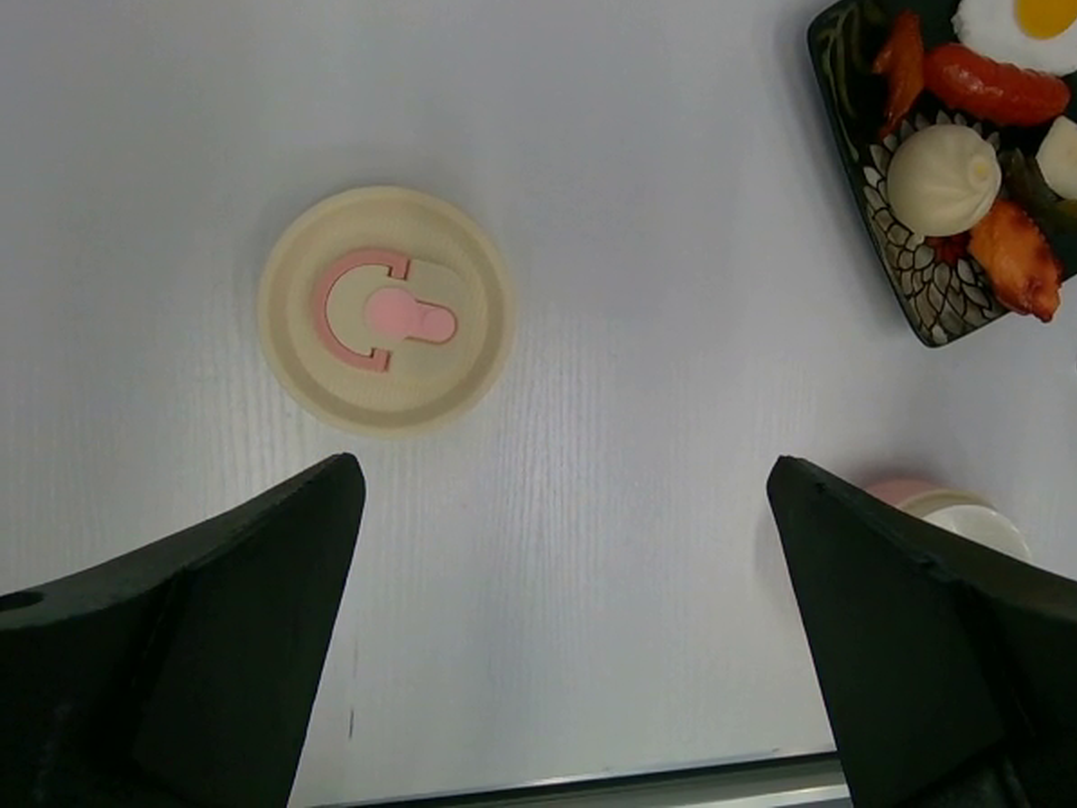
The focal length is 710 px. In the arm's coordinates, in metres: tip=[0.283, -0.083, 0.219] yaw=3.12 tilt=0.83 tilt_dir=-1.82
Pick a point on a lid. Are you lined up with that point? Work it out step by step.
Lid: at (386, 298)
Where the gripper would land if lowered straight down: (473, 395)
Error right in the picture ≈ -0.040 m
Error up in the picture ≈ 0.045 m
Picture right, in the arm's axes = (cos(yaw), sin(yaw)) = (cos(3.12), sin(3.12)) = (-1.000, 0.022)
Picture up, in the arm's axes = (-sin(yaw), cos(yaw)) = (-0.022, -1.000)
Move = error right × picture right + error up × picture up = -0.040 × (-1.000, 0.022) + 0.045 × (-0.022, -1.000) = (0.039, -0.046) m
New position = tip + move = (0.283, -0.083) + (0.039, -0.046) = (0.322, -0.129) m
Distance to move = √(0.039² + (-0.046)²) = 0.060 m
Lined up (within 0.02 m)? 0.060 ≥ 0.02, so no
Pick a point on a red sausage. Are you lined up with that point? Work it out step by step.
Red sausage: at (1003, 94)
Where the gripper would land if lowered straight down: (473, 395)
Error right in the picture ≈ 0.278 m
Error up in the picture ≈ 0.163 m
Picture right, in the arm's axes = (cos(yaw), sin(yaw)) = (cos(3.12), sin(3.12)) = (-1.000, 0.022)
Picture up, in the arm's axes = (-sin(yaw), cos(yaw)) = (-0.022, -1.000)
Move = error right × picture right + error up × picture up = 0.278 × (-1.000, 0.022) + 0.163 × (-0.022, -1.000) = (-0.282, -0.157) m
New position = tip + move = (0.283, -0.083) + (-0.282, -0.157) = (0.001, -0.240) m
Distance to move = √((-0.282)² + (-0.157)²) = 0.323 m
Lined up (within 0.02 m)? 0.323 ≥ 0.02, so no
